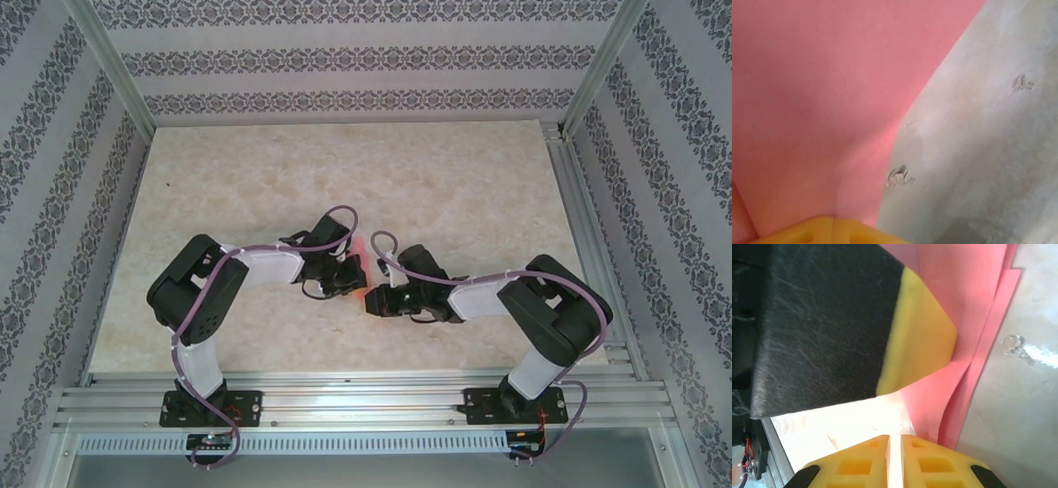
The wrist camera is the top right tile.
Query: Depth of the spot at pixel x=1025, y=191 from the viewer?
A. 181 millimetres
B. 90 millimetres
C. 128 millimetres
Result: A.
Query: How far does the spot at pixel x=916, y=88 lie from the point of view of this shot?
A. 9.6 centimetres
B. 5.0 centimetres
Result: A.
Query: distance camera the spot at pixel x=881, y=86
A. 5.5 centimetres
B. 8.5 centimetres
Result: B.
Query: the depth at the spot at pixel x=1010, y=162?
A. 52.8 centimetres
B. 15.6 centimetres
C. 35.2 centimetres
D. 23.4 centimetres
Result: B.
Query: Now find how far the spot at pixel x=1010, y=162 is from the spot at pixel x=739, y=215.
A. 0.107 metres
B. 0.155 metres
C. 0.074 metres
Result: A.
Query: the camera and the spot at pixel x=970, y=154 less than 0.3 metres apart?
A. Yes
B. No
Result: A.
